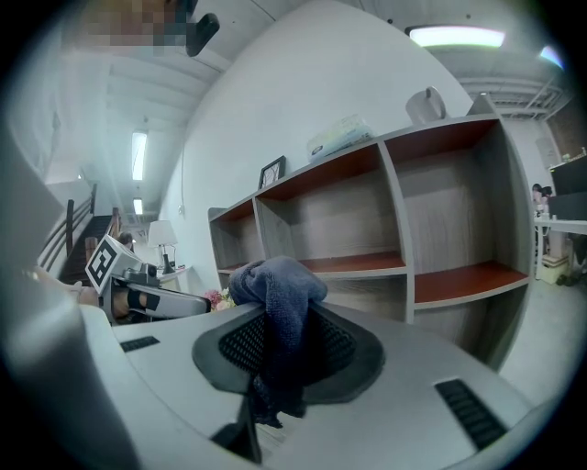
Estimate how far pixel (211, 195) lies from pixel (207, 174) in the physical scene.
18 cm.

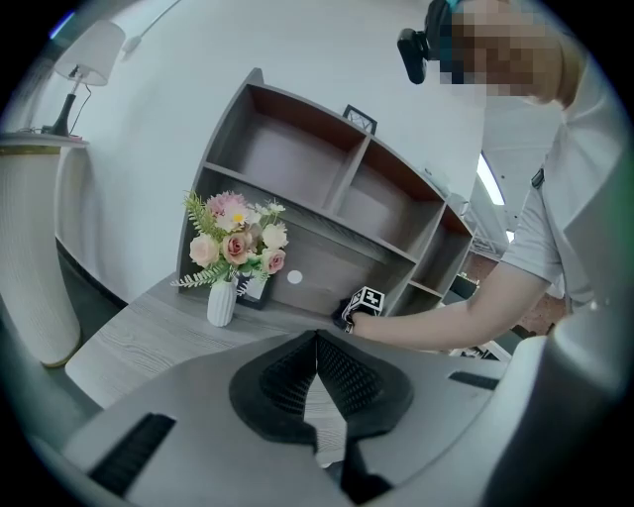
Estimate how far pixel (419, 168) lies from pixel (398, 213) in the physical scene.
18 cm.

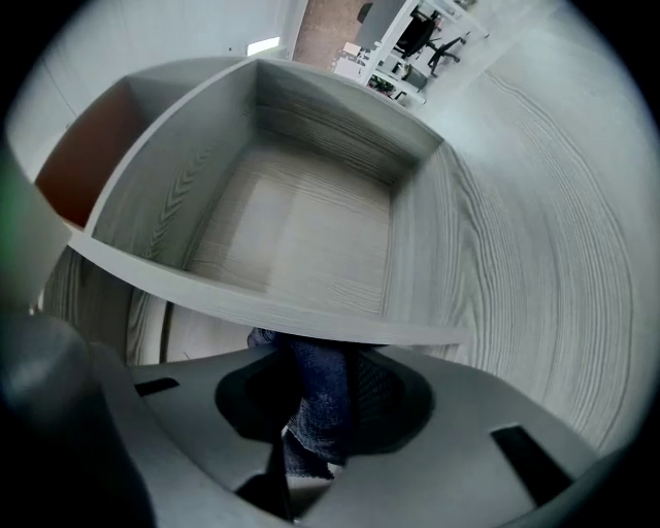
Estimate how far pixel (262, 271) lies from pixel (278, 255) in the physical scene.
3 cm.

